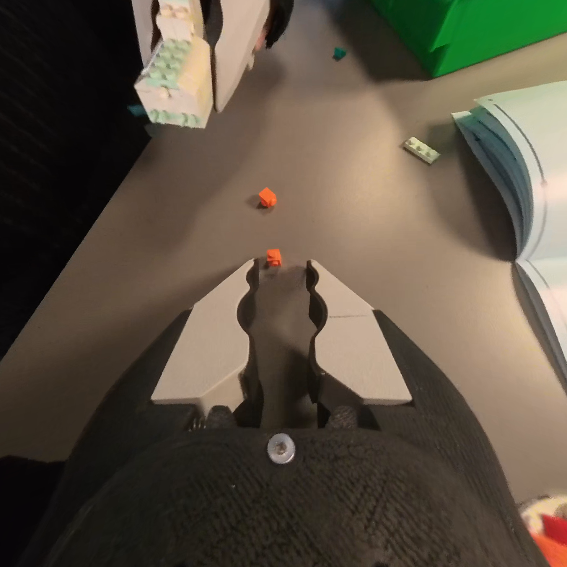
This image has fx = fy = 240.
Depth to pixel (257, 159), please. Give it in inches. 7.5
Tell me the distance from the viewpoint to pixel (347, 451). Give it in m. 0.050
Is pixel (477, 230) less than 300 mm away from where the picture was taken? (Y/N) Y
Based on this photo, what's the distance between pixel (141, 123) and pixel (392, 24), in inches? 10.2
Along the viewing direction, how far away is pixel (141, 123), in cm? 25.1
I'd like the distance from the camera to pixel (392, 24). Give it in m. 0.213
